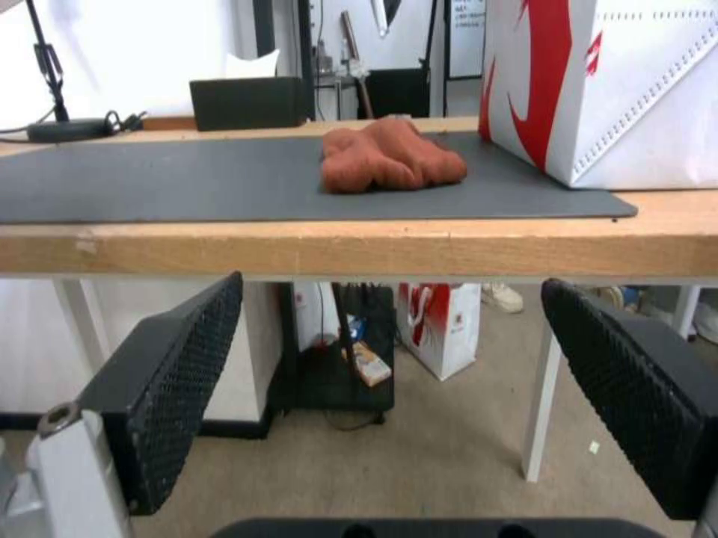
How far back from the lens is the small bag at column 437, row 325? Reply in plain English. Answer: About 4.5ft from the camera.
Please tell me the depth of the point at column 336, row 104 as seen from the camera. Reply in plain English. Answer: Approximately 6.6ft.
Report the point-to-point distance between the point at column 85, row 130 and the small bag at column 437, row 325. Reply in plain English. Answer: Around 3.7ft.
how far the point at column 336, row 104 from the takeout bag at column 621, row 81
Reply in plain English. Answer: My estimate is 6.1ft.
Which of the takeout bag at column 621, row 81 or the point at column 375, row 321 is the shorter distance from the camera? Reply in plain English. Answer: The takeout bag at column 621, row 81, it seems.
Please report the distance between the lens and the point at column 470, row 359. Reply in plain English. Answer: Estimated at 4.8ft.
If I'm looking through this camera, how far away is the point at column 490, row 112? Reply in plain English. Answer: Maybe 1.6ft.
